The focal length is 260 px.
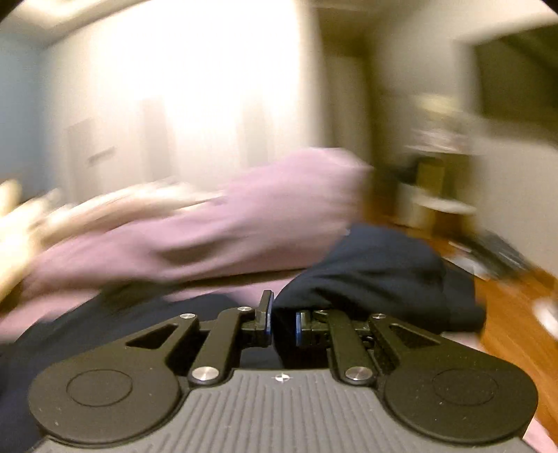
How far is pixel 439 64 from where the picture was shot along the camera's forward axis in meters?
1.520

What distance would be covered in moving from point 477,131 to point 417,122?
828mm

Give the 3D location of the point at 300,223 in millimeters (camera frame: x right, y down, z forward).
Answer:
(38, -27, 527)

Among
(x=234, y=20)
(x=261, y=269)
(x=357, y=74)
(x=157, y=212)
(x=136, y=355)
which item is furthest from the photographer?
(x=357, y=74)

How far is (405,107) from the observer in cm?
225.6

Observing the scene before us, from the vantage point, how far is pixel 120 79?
1.588 metres

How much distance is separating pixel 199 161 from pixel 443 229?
2008 millimetres

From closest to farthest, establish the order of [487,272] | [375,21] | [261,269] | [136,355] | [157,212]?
[136,355] < [261,269] < [157,212] < [487,272] < [375,21]

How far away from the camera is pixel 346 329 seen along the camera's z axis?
0.272ft

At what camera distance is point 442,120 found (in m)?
1.475

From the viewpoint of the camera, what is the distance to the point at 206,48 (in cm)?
162.4

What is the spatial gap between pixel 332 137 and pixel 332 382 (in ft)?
12.010

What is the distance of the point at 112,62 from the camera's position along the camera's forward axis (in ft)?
4.954

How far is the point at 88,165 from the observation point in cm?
177.7

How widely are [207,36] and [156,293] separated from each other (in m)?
2.076

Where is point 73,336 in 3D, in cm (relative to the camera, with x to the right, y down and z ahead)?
(-39.4, 18.8, 35.1)

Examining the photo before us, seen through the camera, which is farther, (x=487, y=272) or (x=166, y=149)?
(x=166, y=149)

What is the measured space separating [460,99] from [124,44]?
9.157ft

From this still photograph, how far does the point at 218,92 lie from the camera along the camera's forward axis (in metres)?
1.777

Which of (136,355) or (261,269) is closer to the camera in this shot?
(136,355)

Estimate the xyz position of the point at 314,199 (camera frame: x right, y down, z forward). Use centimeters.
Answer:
(6.9, -7.8, 54.0)

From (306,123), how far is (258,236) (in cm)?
170.0
